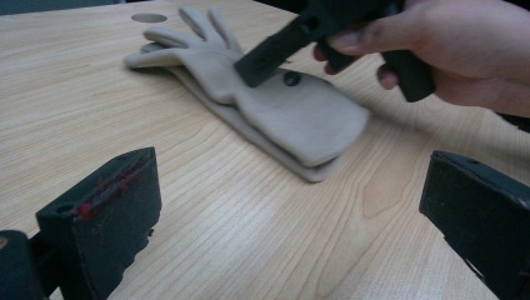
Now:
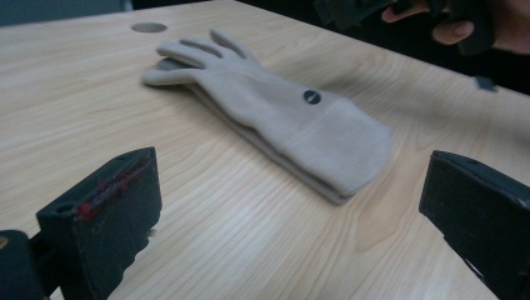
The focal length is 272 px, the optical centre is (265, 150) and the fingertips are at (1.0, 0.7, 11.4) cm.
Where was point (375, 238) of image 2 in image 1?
[381, 206]
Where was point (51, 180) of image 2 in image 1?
[62, 155]
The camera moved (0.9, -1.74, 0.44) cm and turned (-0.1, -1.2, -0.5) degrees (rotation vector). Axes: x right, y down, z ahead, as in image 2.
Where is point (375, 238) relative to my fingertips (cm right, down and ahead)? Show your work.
In image 1: (381, 206)
Lens distortion: small
Without the rotation = (381, 206) rotated by (0.1, 1.2, 0.5) degrees = (387, 207)
Parallax in y = 207 - 238 = -31 px
Pixels from centre = 207 - 150 = 57 px
Depth = (focal length · move down - pixels from centre · move ahead) / parallax = (272 · (-1.74) - 57 · 0.44) / (-31) = (-473.28 - 25.08) / (-31) = -498.36 / (-31) = 16.1 cm
Right of the camera = (x - centre x) · depth / focal length = (375 - 265) · 16.1 / 272 = 6.5 cm
Down from the camera = (y - centre y) · depth / focal length = (238 - 150) · 16.1 / 272 = 5.2 cm
From the fingertips = (right, down, depth) - fingertips = (6.5, 5.2, 16.1) - (1.0, 0.7, 11.4) = (5.5, 4.5, 4.7) cm
If I closed now, would that point be between the fingertips? no
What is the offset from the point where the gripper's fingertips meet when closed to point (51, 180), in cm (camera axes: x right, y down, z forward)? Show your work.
In image 1: (62, 155)
Lens distortion: small
Without the rotation = (62, 155) rotated by (0.1, 1.2, 0.5) degrees = (71, 153)
Parallax in y = 153 - 180 = -27 px
Pixels from centre = 153 - 150 = 3 px
Depth = (focal length · move down - pixels from centre · move ahead) / parallax = (272 · (-1.74) - 3 · 0.44) / (-27) = (-473.28 - 1.32) / (-27) = -474.6 / (-27) = 17.6 cm
Right of the camera ≈ -14.0 cm
Down from the camera ≈ 2.0 cm
From the fingertips = (right, down, depth) - fingertips = (-14.0, 2.0, 17.6) - (1.0, 0.7, 11.4) = (-15.0, 1.3, 6.2) cm
If I closed now, would that point be between the fingertips? no
